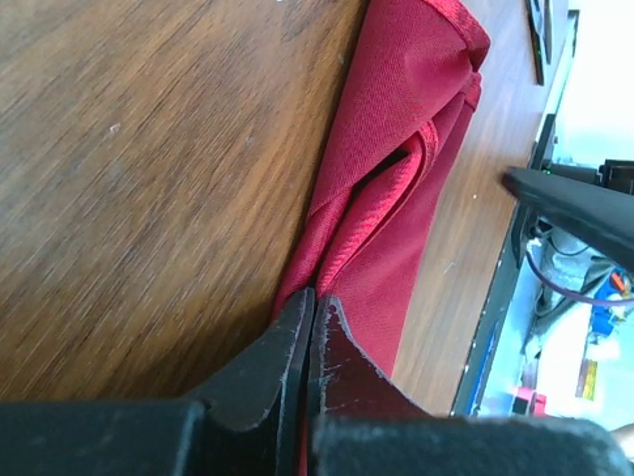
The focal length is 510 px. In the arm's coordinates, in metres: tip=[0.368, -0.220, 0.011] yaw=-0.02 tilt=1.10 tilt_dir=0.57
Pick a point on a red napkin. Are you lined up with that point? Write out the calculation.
Red napkin: at (413, 85)
Spot straight below the gripper: (293, 298)
Offset right in the picture ~ 0.035 m
Offset up in the picture ~ 0.060 m
Picture right, in the arm's axes = (cos(yaw), sin(yaw)) = (cos(-0.02), sin(-0.02)) = (1.000, -0.020)
Picture up, in the arm's axes = (-sin(yaw), cos(yaw)) = (0.020, 1.000)
Move = offset right * picture right + offset up * picture up = 0.035 * (1.000, -0.020) + 0.060 * (0.020, 1.000) = (0.036, 0.059) m
New position = tip + move = (0.368, -0.220) + (0.036, 0.059) = (0.404, -0.161) m
Distance to move = sqrt(0.036**2 + 0.059**2) = 0.069 m
Lined up (within 0.02 m)? 0.069 >= 0.02, so no
